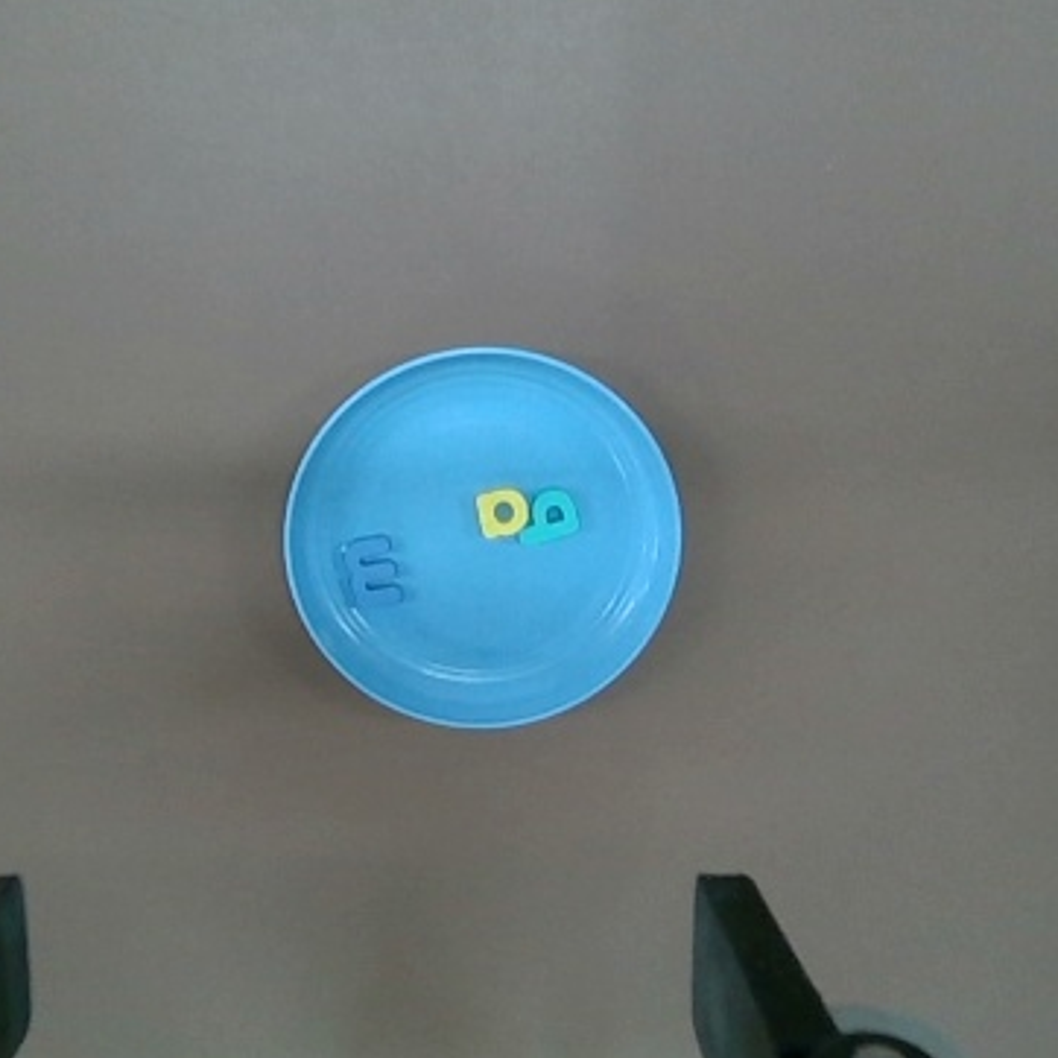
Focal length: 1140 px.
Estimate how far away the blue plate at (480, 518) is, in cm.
56.9
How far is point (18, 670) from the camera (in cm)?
60.0
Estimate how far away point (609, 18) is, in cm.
53.7
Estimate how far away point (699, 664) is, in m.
0.61
